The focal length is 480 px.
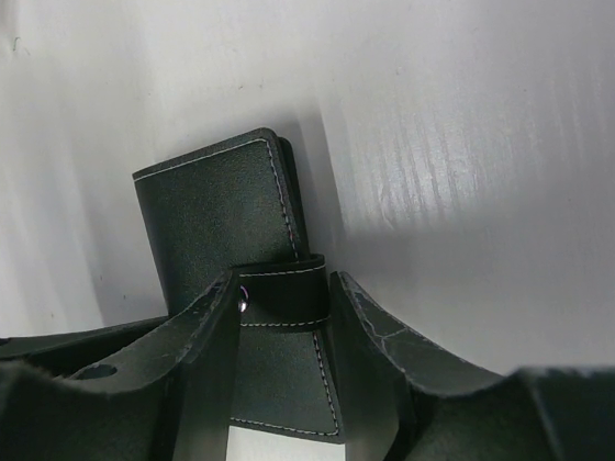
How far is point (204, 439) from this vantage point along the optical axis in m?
0.085

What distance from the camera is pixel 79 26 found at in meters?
0.213

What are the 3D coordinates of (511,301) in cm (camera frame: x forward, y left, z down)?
(12.9, -5.4, 1.9)

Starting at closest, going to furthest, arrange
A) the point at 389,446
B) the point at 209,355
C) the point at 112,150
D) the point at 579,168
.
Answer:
the point at 389,446 < the point at 209,355 < the point at 579,168 < the point at 112,150

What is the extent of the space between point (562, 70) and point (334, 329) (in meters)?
0.086

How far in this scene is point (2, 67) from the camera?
10.27 inches

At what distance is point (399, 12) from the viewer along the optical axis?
130mm

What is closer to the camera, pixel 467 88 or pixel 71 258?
pixel 467 88

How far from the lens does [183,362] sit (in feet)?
0.252

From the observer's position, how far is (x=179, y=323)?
99 millimetres

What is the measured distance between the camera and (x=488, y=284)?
13.1 cm

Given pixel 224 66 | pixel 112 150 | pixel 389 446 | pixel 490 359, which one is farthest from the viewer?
pixel 112 150

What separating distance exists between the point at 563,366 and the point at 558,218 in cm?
3.9

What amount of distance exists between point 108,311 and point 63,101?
0.110m

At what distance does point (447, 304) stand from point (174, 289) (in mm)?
105

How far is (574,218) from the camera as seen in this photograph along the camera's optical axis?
0.116 m

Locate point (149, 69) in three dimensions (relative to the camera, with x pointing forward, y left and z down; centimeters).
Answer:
(19.1, 6.5, -6.6)

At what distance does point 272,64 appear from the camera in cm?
15.7

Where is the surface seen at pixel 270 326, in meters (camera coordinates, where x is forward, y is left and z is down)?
(0.157, 0.012, 0.032)

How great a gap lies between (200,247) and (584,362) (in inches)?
4.86

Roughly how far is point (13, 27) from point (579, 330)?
0.289 metres

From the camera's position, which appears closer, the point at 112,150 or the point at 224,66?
the point at 224,66
